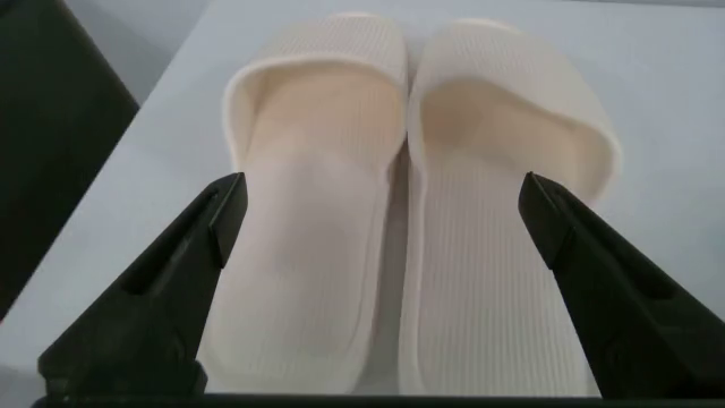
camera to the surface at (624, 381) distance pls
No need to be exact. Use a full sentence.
Along the camera's viewing axis, the surface at (624, 381) is 0.08 meters out.

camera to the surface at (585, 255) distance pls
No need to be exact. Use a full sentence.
Along the camera's viewing axis, the surface at (585, 255) is 0.09 meters out.

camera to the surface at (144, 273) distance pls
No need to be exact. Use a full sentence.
Along the camera's viewing axis, the surface at (144, 273) is 0.08 meters out.

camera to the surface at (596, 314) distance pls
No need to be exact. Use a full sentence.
Along the camera's viewing axis, the surface at (596, 314) is 0.09 meters out.

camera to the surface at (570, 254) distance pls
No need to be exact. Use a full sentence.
Along the camera's viewing axis, the surface at (570, 254) is 0.10 meters out.

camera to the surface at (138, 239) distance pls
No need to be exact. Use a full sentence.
Along the camera's viewing axis, the surface at (138, 239) is 0.24 meters out.

